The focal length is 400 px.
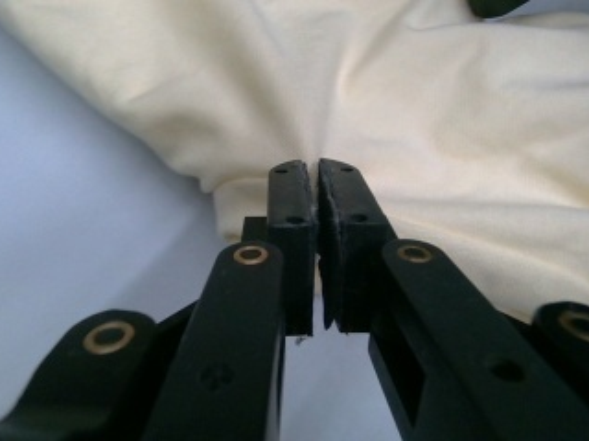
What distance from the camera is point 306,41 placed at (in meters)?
0.152

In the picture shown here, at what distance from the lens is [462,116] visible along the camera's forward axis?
16.7 centimetres

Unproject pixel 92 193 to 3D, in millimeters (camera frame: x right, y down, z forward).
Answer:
(-72, -9, 141)

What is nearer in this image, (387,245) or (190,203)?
(387,245)

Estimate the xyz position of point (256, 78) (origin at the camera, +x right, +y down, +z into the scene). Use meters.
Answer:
(-0.013, -0.048, 0.134)

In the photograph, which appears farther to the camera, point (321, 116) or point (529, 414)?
point (321, 116)

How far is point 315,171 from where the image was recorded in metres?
0.134

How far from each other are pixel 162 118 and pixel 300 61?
55 mm

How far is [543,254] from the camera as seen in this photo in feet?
0.518

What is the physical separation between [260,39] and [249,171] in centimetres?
4.4

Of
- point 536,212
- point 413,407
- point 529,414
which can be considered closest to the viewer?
point 529,414

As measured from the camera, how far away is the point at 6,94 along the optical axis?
146mm

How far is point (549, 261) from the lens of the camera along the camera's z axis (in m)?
0.157

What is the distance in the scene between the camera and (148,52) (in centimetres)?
13.4

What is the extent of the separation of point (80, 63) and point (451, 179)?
0.468ft

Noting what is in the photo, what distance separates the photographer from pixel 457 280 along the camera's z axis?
71 millimetres

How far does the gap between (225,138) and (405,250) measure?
78 millimetres
